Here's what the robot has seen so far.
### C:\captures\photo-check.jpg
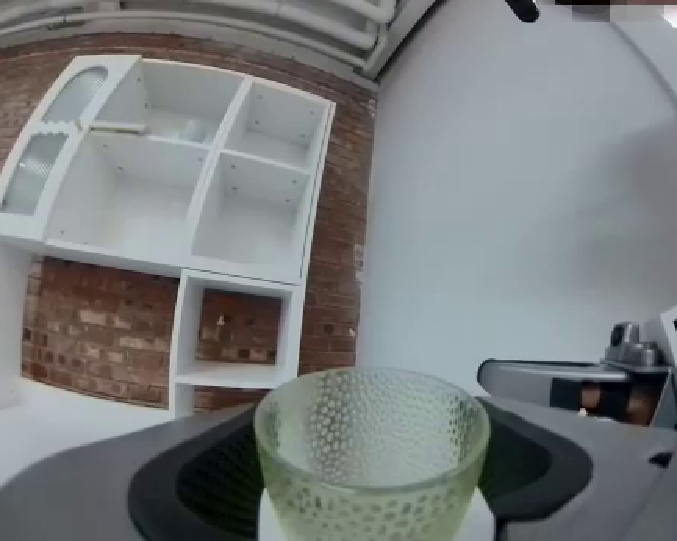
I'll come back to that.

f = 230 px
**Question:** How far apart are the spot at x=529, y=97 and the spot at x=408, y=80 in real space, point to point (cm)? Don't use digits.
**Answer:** Seventy-eight centimetres

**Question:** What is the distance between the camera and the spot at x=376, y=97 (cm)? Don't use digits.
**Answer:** One hundred twenty-eight centimetres

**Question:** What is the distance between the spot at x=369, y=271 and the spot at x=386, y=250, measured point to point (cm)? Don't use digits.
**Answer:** Thirteen centimetres

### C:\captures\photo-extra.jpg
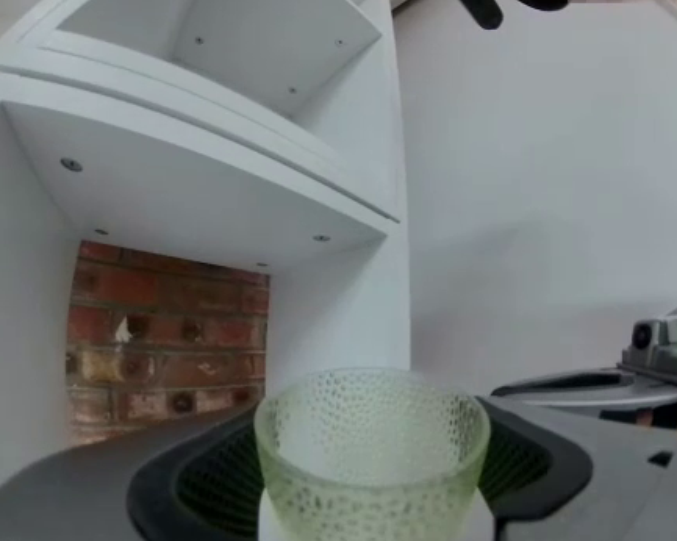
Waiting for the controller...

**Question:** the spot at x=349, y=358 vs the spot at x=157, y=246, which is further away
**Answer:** The spot at x=157, y=246

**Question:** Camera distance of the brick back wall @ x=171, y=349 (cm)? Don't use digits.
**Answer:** Thirty-two centimetres

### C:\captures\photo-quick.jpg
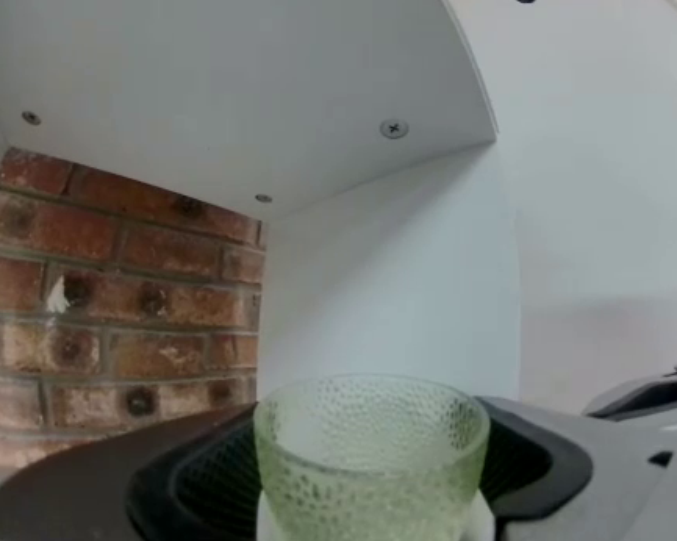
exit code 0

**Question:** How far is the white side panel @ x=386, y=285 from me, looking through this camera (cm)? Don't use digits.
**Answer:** Fourteen centimetres

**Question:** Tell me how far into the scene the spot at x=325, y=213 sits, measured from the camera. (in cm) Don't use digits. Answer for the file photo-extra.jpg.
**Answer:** Sixteen centimetres

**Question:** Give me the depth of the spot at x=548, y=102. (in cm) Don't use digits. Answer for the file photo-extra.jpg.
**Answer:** Thirty-five centimetres

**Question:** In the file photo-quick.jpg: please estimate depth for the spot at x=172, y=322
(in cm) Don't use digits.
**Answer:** Twenty-five centimetres

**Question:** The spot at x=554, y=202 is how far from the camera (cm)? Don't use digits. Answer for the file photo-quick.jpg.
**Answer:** Thirty-two centimetres

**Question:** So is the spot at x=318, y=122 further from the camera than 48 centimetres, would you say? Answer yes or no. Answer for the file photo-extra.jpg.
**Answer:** No

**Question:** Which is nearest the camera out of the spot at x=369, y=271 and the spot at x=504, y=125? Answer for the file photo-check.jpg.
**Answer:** The spot at x=504, y=125

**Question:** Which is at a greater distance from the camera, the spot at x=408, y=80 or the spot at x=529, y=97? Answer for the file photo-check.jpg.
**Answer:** The spot at x=408, y=80

